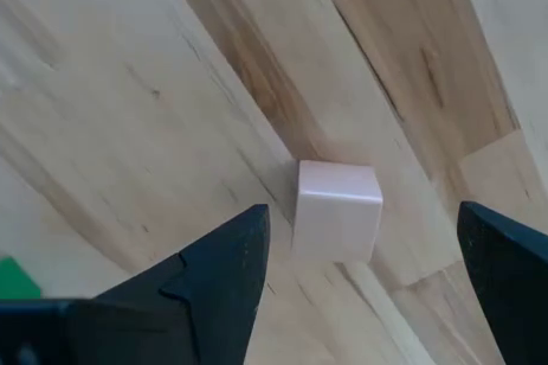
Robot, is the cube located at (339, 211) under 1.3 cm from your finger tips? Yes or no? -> no
